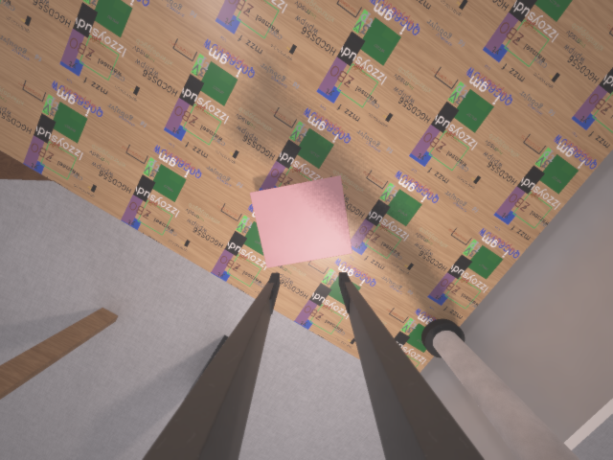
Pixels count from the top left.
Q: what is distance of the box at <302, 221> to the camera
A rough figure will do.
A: ~37 centimeters
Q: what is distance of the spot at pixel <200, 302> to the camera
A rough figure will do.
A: ~145 centimeters
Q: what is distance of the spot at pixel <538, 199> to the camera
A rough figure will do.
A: ~45 centimeters
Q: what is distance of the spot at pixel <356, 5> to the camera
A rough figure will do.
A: ~39 centimeters
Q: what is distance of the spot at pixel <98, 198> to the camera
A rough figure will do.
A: ~46 centimeters
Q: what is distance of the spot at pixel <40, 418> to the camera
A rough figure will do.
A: ~165 centimeters
